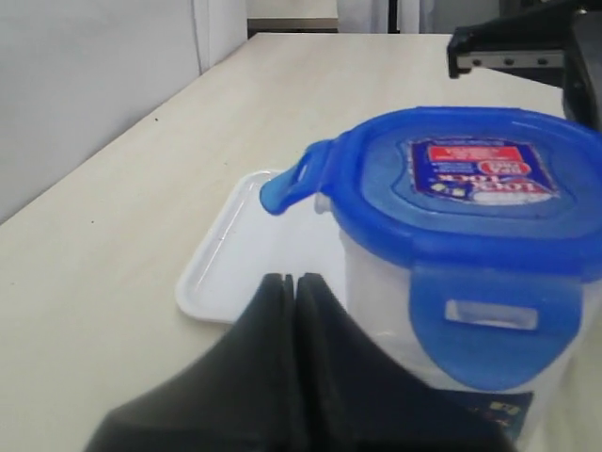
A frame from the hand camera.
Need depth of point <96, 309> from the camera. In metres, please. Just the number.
0.339
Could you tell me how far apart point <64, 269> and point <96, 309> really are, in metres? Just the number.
0.063
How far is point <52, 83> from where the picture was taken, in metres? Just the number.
0.484
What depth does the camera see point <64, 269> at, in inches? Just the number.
14.9
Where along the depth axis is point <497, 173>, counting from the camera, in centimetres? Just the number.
12.7
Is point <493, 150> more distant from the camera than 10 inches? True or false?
false
